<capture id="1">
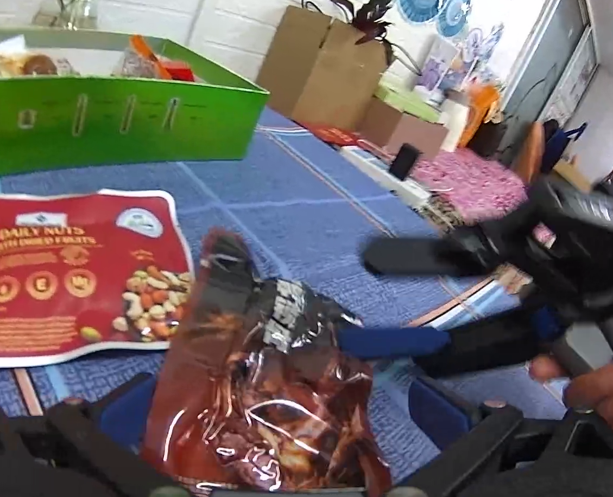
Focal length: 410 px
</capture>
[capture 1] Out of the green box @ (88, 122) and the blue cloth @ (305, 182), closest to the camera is the green box.
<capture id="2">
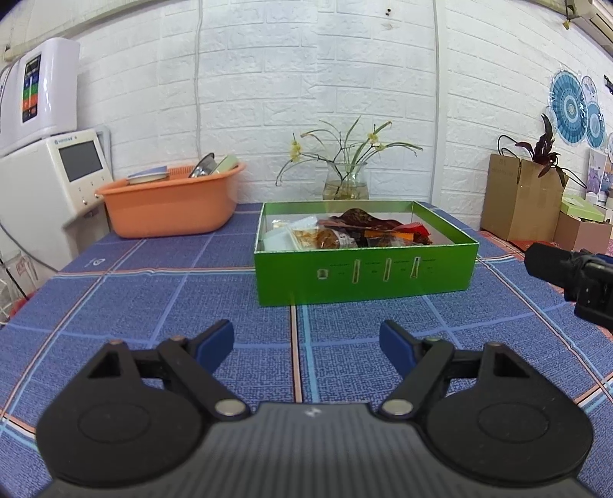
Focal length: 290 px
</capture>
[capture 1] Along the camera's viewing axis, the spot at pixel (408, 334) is 197 millimeters out.
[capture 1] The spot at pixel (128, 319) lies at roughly 161 millimeters from the camera.
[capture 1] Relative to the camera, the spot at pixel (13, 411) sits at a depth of 110 millimeters.
